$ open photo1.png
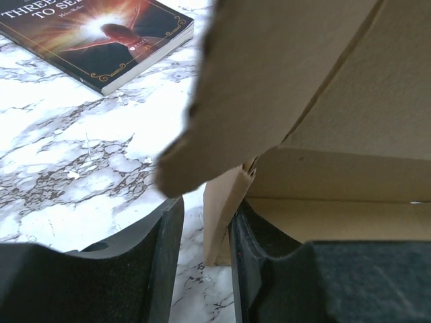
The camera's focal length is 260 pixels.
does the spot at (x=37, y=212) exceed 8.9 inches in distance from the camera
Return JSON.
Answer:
{"estimate": false}
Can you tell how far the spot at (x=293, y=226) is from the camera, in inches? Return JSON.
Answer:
{"estimate_in": 7.5}
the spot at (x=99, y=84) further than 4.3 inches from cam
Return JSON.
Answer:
{"estimate": true}
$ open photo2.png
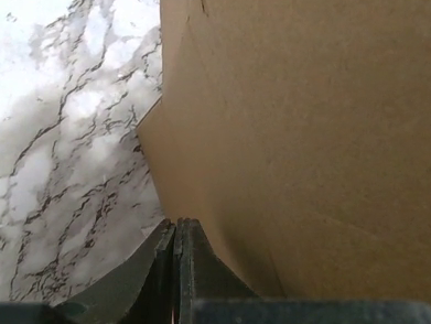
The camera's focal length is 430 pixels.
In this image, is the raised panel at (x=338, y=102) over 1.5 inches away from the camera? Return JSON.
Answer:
{"estimate": true}
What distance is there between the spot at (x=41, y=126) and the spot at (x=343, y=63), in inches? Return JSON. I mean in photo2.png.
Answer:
{"estimate_in": 6.3}
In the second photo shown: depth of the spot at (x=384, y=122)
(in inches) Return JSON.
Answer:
{"estimate_in": 2.7}
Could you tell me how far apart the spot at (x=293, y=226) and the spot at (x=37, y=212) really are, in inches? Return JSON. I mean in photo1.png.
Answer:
{"estimate_in": 7.0}
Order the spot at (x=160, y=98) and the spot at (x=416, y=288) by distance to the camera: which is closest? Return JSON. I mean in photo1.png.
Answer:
{"estimate": "spot at (x=416, y=288)"}
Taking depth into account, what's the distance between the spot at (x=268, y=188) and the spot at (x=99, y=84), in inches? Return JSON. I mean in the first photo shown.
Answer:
{"estimate_in": 7.0}
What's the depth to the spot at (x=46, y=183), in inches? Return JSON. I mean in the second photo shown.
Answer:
{"estimate_in": 7.6}
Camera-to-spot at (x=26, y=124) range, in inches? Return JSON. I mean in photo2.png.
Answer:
{"estimate_in": 7.6}
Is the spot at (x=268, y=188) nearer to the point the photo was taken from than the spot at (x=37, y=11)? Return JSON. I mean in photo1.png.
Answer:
{"estimate": true}
